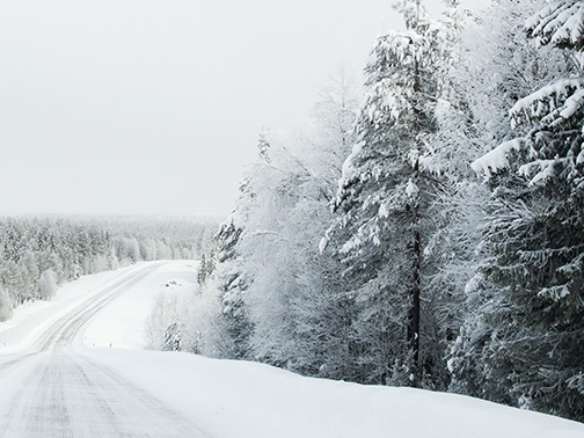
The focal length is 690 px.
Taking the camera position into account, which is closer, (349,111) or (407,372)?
(407,372)

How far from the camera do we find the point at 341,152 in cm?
2554

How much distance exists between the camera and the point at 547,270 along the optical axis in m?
12.3

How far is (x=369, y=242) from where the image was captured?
2109cm

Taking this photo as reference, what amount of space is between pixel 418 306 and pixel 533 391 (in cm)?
881

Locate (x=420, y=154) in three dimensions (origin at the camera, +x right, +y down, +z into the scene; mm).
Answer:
(3568, -1837, 20514)

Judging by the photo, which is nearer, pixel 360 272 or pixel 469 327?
pixel 469 327

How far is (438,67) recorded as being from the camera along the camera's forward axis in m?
21.4

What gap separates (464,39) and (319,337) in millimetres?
13091

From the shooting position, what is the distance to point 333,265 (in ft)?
84.9

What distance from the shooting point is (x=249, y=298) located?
31447mm

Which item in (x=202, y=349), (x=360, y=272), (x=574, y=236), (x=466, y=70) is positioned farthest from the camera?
(x=202, y=349)

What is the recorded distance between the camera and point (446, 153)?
63.3 ft

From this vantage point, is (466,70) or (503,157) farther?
(466,70)

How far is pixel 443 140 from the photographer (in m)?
18.9

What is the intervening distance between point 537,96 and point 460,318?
39.7ft

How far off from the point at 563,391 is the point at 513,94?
7339mm

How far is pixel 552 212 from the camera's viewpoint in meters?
12.1

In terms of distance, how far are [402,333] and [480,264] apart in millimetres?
10547

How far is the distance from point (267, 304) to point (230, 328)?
10511 millimetres

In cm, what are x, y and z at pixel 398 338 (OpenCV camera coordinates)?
(369, 430, 2559)

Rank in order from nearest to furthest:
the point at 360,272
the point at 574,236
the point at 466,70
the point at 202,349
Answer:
1. the point at 574,236
2. the point at 466,70
3. the point at 360,272
4. the point at 202,349

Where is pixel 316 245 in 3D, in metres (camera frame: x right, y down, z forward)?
(0.84, 0.97, 26.07)
